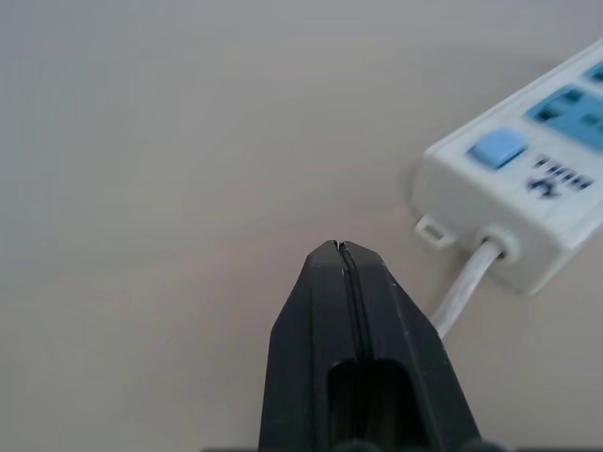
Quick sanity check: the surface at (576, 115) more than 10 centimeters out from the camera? Yep.
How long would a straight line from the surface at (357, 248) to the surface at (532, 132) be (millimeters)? 95 millimeters.
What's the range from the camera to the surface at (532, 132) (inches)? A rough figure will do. 5 inches.
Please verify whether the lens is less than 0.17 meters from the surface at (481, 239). Yep.
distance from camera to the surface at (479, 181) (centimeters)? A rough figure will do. 12 centimeters.
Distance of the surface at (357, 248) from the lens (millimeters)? 92 millimeters.
